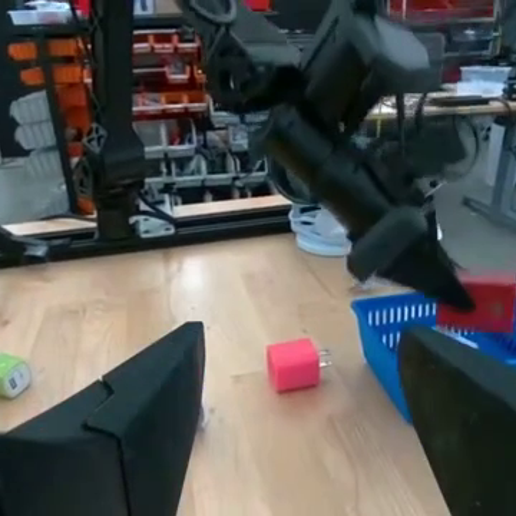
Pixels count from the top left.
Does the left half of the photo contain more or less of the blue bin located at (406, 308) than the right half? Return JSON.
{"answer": "less"}
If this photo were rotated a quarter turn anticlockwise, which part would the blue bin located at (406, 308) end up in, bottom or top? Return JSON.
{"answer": "top"}
